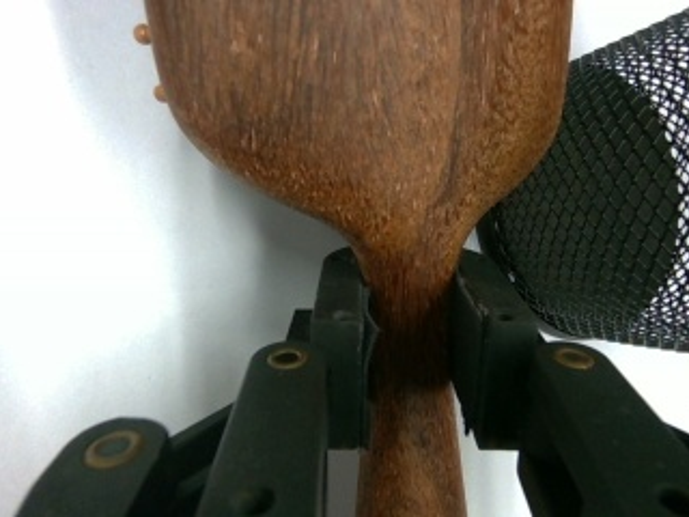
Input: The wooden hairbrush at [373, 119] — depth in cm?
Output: 6.2 centimeters
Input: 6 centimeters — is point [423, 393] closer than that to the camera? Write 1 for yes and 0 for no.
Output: 0
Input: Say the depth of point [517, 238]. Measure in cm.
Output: 11.8 centimeters
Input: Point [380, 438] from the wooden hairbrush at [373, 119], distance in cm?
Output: 5.2 centimeters
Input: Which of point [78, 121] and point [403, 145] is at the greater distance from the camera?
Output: Point [78, 121]
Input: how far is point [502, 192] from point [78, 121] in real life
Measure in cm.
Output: 7.8 centimeters
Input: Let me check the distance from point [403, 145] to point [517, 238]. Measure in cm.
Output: 6.5 centimeters
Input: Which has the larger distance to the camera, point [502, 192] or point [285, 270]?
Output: Point [285, 270]
